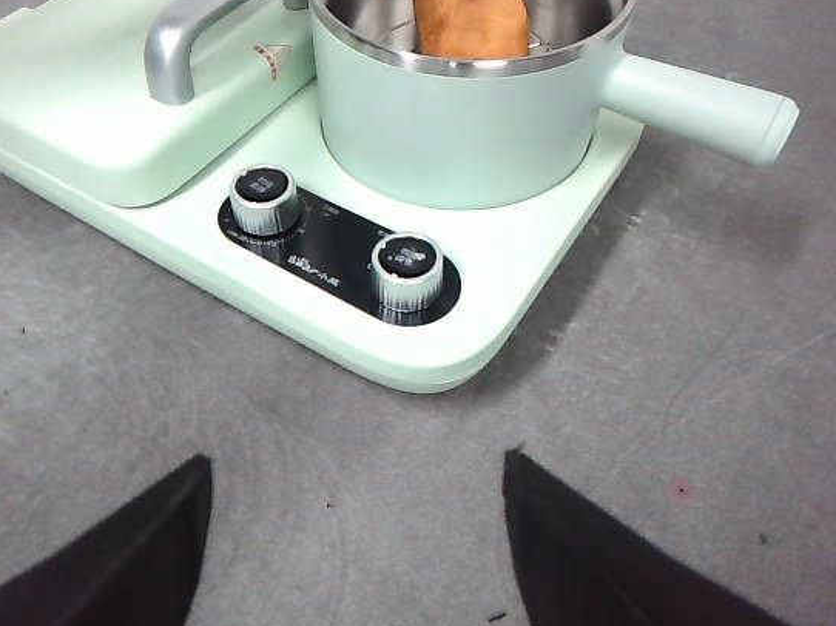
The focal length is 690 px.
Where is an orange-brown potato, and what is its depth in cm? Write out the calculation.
Position in the image: (471, 14)
Opposite edges: (415, 6), (525, 6)
Size in pixels = 525 - 415 = 110 px
True size ≈ 5.5 cm
Distance from the camera = focal length · true size / size in pixels = 690 · 5.5 / 110 = 34.5 cm
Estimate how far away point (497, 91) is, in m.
0.303
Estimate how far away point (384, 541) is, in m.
0.309
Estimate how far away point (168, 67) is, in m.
0.348
